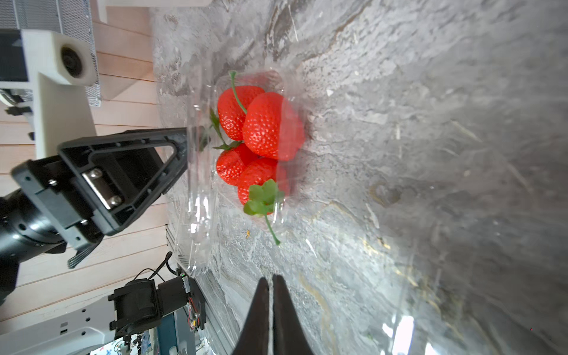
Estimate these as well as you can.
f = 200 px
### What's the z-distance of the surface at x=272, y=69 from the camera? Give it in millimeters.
162 millimeters.

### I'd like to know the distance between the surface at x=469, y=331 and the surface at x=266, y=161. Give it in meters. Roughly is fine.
0.12 meters.

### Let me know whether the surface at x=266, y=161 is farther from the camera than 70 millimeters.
Yep.

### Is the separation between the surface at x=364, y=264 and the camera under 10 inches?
Yep.

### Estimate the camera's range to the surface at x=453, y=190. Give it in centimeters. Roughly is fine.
8 centimeters.

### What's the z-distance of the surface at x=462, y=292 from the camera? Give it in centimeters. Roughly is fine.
8 centimeters.

